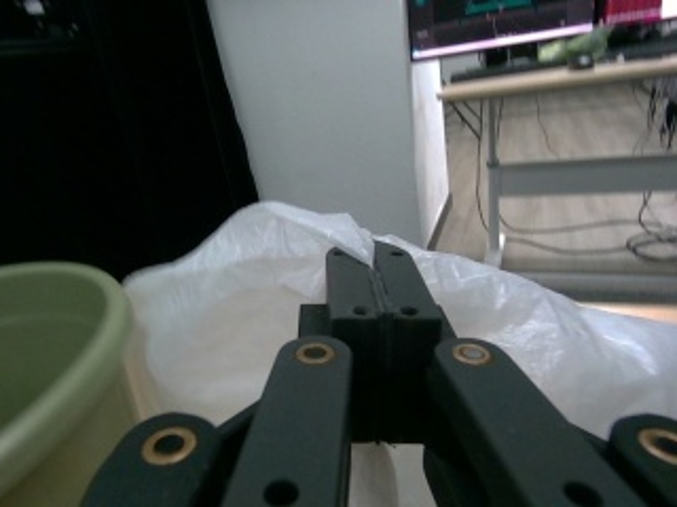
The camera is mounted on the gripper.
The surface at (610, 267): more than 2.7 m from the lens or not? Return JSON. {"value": false}
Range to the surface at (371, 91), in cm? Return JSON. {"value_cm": 170.8}
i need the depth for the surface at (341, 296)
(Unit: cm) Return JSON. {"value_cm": 8.8}
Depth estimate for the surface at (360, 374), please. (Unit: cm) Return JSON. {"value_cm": 8.2}
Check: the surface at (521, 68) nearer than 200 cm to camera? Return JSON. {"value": true}
